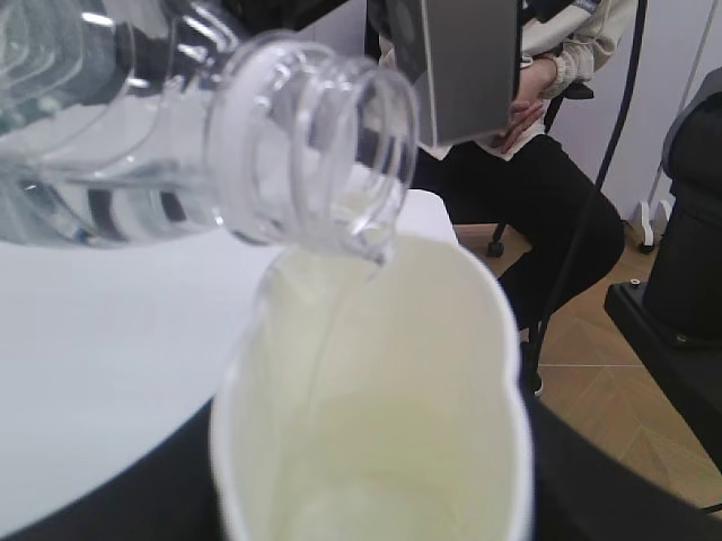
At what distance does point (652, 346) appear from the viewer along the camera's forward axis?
1.188 feet

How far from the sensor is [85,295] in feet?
1.536

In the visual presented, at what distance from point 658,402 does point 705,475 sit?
7.47 inches

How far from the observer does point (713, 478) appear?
109.5cm

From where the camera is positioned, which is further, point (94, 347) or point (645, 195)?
point (645, 195)

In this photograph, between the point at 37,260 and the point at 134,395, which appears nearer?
the point at 134,395

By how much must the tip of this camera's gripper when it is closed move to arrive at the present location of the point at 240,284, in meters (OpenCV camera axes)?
(-0.109, -0.003, 0.371)

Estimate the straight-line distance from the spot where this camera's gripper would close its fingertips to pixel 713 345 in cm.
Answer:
31.6

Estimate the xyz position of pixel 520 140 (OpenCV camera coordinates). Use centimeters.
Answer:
(34.2, -24.1, 119.6)

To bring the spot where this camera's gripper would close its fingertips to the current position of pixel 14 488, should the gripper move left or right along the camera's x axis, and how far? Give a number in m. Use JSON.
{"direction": "left", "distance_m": 0.197}

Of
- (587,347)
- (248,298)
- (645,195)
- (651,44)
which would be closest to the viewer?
(248,298)

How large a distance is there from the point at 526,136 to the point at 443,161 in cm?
18.4

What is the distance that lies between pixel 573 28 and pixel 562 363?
795mm

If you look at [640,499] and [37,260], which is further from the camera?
[37,260]

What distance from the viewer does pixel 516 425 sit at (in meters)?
0.088

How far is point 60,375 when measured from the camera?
0.388 m

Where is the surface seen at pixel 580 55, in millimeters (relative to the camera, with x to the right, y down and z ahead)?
(515, -462, 1315)

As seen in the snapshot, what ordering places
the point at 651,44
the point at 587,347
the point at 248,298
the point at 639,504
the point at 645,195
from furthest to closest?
the point at 645,195
the point at 651,44
the point at 587,347
the point at 248,298
the point at 639,504

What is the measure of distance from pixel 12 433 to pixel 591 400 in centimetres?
120.0

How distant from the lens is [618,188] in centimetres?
208.4

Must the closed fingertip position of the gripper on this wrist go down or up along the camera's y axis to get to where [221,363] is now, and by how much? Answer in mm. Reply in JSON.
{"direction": "down", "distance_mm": 49}

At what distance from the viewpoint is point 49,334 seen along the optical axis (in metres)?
0.425

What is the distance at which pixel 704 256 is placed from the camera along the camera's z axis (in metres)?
0.341

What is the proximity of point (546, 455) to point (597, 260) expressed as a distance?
111.1 centimetres

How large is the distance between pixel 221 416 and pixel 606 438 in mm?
1261

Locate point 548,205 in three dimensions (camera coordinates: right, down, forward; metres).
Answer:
(0.389, -0.097, 1.156)

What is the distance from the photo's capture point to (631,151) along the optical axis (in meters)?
2.005
